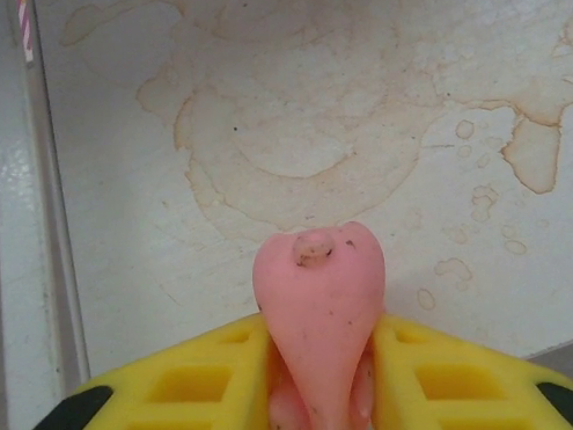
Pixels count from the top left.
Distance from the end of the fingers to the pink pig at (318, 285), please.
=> 1.6 centimeters.
